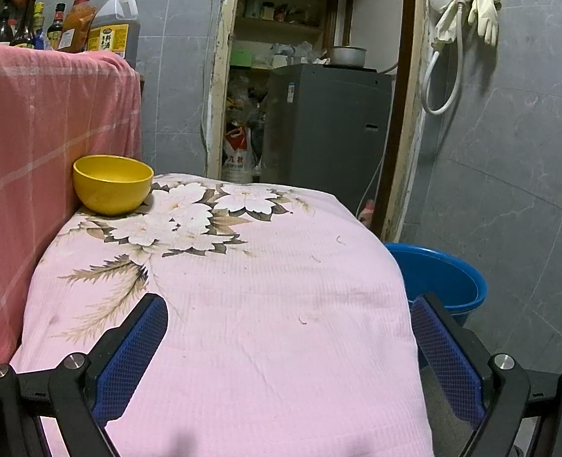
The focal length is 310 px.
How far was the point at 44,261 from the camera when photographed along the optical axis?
277mm

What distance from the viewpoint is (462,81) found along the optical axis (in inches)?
33.99

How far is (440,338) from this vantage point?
3.36 inches

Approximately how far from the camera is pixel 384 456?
152 millimetres

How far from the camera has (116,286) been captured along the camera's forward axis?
10.66 inches

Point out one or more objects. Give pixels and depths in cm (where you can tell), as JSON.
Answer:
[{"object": "pink flowered cloth", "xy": [234, 299], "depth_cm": 28.9}, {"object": "yellow bowl", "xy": [113, 183], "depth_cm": 37.4}, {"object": "grey tiled wall", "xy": [557, 125]}, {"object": "grey appliance", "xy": [323, 125], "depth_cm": 130.1}]

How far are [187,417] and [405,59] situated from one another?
1.247 m

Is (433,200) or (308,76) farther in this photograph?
(308,76)

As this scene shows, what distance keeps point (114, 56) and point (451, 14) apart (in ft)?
3.323

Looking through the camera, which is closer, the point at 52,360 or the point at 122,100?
the point at 52,360

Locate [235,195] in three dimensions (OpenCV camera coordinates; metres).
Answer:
(-0.077, -0.054, 0.504)

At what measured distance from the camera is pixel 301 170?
1367mm

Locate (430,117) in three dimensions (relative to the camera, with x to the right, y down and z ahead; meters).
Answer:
(0.568, -0.414, 0.995)

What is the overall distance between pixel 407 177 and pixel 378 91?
519 millimetres

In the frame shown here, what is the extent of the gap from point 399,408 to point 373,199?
1.390 m

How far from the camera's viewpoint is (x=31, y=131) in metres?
0.235

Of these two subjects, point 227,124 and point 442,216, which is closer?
point 442,216

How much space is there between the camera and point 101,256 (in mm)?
301
